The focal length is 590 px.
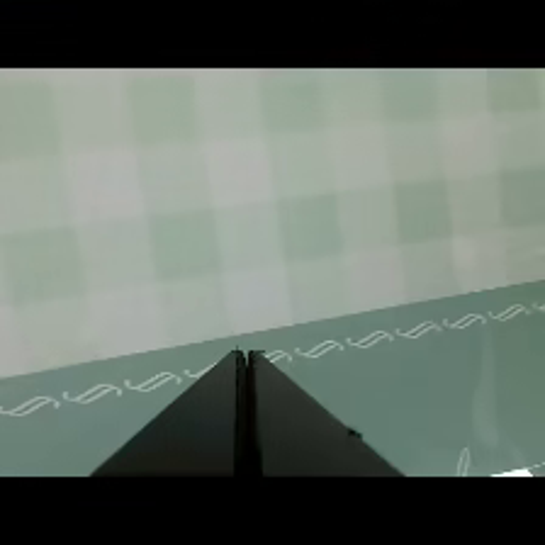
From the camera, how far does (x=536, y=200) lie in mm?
408

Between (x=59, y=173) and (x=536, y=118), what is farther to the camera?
(x=536, y=118)

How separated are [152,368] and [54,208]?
10.7 centimetres

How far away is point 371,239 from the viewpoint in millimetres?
376

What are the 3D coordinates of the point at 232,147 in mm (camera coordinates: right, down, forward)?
(-13, -81, 349)

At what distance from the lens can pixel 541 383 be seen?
41.7 centimetres

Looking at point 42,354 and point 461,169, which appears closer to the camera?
point 42,354

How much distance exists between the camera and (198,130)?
0.34m

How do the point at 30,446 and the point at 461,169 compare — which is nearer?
the point at 30,446

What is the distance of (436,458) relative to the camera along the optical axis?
0.40 m

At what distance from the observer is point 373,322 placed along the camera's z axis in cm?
38.0

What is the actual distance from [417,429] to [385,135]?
0.20m

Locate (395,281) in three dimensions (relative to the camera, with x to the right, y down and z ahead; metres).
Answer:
(0.092, -0.001, 0.383)

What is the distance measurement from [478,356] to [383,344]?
7.3 centimetres

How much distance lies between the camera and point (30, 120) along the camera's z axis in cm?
31.9

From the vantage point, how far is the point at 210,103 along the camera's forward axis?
0.34 metres

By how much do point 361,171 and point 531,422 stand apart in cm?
21.9

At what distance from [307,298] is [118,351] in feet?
0.39

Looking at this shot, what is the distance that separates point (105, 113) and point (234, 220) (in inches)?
3.74

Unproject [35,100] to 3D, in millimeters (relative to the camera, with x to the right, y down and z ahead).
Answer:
(-119, -99, 319)

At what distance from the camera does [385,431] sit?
0.39m
